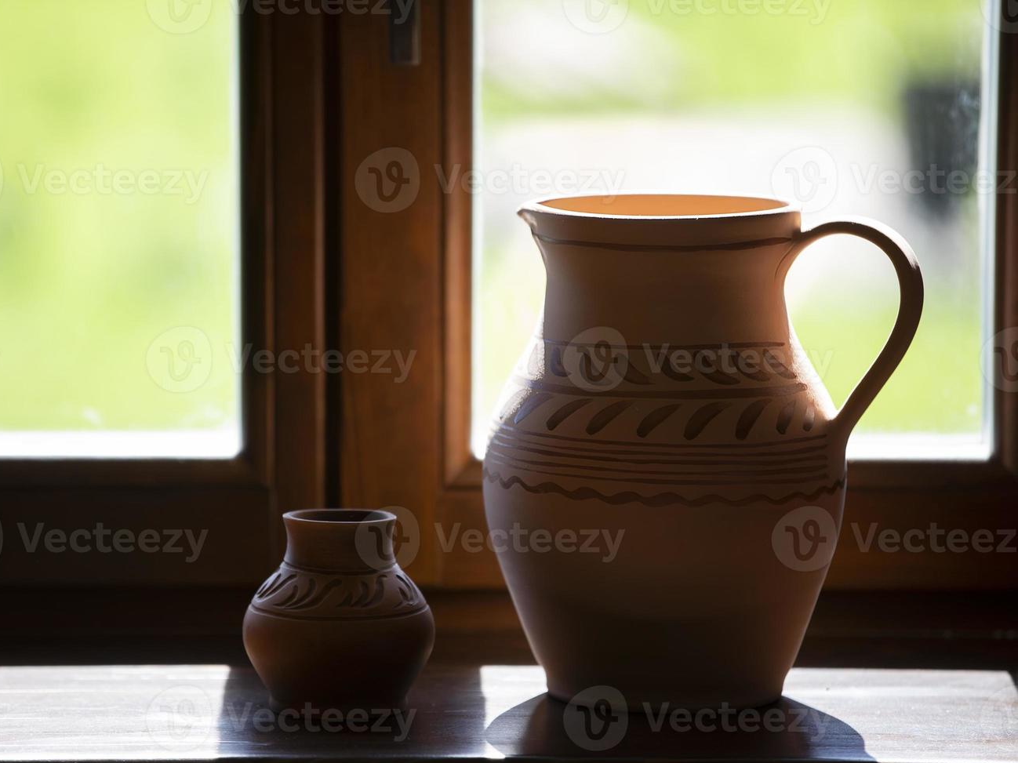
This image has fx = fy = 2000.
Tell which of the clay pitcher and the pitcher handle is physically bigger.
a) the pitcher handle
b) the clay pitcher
b) the clay pitcher

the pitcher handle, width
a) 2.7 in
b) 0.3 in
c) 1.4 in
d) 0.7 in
a) 2.7 in

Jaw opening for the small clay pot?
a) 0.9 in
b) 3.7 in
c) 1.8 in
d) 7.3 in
b) 3.7 in

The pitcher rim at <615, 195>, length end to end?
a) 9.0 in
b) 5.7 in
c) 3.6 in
b) 5.7 in

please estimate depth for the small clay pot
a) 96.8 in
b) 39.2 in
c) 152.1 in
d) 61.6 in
b) 39.2 in

